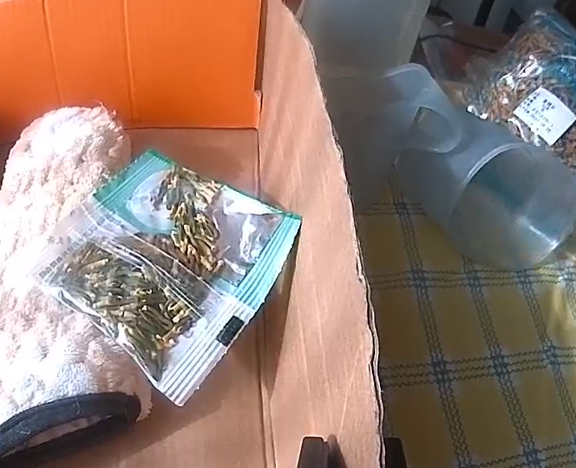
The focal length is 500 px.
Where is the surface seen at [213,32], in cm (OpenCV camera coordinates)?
(-4.2, -11.0, 25.4)

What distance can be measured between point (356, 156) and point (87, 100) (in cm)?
16.3

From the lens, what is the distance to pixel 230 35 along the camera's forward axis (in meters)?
0.26

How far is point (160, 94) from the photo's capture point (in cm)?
28.0

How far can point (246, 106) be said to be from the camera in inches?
11.37

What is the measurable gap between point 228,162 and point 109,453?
169 millimetres

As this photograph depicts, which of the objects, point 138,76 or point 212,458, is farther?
point 138,76

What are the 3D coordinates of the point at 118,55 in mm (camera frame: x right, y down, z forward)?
(-96, -104, 259)

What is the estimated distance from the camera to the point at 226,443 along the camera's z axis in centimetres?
19.1

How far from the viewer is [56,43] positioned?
24.8 centimetres

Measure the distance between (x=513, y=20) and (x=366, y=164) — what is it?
0.94m

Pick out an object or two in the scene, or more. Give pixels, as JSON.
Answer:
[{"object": "orange cardboard box", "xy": [328, 260]}, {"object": "yellow checked cloth", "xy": [556, 415]}, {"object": "clear plastic jug", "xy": [483, 187]}]

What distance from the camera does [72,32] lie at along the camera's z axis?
245mm

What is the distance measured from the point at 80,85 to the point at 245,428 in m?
0.21

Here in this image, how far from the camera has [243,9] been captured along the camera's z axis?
245mm

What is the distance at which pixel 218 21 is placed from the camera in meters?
0.25
